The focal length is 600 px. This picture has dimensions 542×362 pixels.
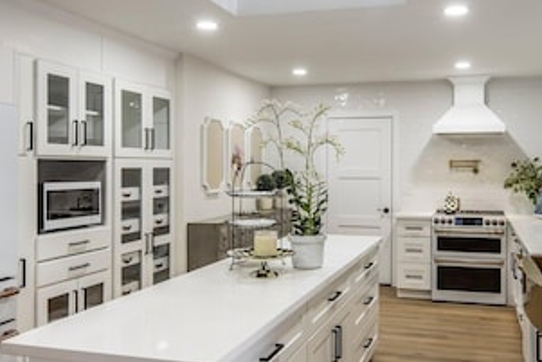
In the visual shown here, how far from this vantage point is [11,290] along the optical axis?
3171mm

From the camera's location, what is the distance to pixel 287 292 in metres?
2.41

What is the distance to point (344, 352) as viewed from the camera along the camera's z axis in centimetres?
319

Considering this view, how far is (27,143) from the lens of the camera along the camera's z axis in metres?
3.61

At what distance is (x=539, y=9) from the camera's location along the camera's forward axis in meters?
3.70

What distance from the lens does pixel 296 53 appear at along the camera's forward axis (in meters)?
5.26

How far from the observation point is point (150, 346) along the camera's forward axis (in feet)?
5.63

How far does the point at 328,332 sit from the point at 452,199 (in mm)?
4095

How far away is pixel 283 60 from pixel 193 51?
84cm

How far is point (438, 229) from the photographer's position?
242 inches

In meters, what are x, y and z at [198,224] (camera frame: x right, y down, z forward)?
(-0.60, 0.38, 5.23)

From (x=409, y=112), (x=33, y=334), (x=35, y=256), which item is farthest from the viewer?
(x=409, y=112)

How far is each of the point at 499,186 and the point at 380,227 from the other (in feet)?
4.68

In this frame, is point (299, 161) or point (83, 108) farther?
point (299, 161)

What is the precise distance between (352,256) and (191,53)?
106 inches

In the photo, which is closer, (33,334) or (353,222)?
(33,334)

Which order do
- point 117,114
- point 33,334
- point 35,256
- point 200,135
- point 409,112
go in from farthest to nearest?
point 409,112, point 200,135, point 117,114, point 35,256, point 33,334

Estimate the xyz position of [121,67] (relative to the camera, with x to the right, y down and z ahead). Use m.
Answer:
(-1.07, -0.81, 4.60)

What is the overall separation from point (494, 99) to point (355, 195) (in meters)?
1.88

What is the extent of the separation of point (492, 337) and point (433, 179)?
2.44 meters

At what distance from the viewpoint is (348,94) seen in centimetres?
712

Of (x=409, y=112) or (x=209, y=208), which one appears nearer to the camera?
(x=209, y=208)

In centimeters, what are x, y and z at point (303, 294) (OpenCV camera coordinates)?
(13, 45, 237)
